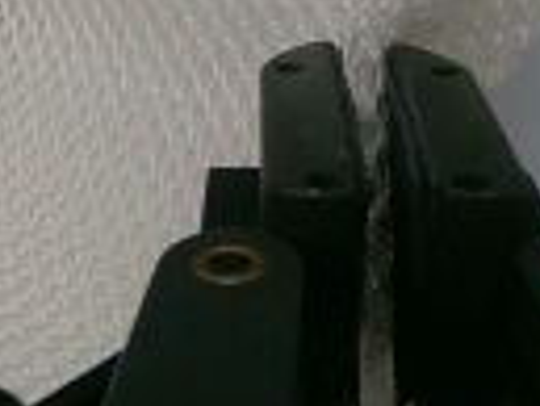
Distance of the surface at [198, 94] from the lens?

Looks like 13.8 cm.

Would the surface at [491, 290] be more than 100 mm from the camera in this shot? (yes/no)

No.

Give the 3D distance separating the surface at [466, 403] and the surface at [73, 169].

I'd say 8.8 cm.

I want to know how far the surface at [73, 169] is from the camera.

That's 15.1 cm.

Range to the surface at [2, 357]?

That's 14.3 cm.

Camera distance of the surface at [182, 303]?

Roughly 6.9 cm from the viewpoint.

